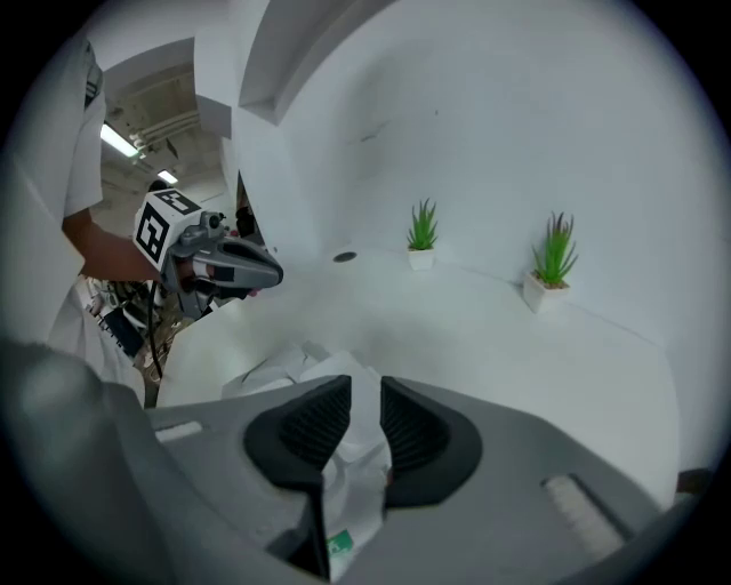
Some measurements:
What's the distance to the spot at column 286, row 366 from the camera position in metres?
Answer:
0.153 m.
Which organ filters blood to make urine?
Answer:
The kidney
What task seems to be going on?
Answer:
Someone seems to be using hand-held grippers to handle a crumpled white item on a table.
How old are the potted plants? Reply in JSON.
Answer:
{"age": null, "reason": "cannot tell from the photo"}
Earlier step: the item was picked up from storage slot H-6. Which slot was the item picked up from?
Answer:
The item was picked up from storage slot H-6.
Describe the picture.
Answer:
A fisheye view from a gripper shows a white table with two small green plants in white pots, a crumpled white item near the jaws, and a person holding another gripper on the left.
